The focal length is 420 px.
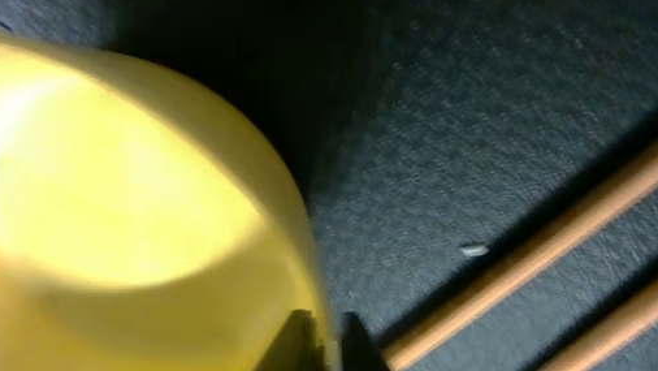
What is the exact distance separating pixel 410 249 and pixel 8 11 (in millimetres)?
123

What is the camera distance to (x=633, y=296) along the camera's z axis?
0.390 ft

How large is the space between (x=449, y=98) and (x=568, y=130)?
30mm

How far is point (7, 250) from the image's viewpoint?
118mm

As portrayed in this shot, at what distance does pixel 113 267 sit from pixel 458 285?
100 millimetres

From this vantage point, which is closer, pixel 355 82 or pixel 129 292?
pixel 355 82

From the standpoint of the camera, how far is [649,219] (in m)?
0.108

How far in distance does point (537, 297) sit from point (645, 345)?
0.121 ft

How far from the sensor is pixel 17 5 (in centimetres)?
10.4

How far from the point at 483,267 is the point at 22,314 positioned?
5.24 inches

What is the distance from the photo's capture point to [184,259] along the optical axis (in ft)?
0.389

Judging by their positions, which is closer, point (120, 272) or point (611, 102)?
point (611, 102)

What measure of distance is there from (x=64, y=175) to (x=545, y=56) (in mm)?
124

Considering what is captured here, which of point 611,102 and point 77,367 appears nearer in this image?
point 611,102

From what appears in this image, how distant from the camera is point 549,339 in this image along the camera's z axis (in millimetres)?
128

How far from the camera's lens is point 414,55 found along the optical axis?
0.098 metres

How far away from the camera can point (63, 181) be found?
0.112m

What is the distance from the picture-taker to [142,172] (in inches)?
4.29

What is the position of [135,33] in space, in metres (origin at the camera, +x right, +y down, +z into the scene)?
(-0.048, -0.038, 0.103)

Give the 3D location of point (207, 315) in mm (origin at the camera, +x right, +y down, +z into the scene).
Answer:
(-35, 38, 122)

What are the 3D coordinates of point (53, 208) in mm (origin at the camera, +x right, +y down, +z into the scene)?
(-76, 6, 115)
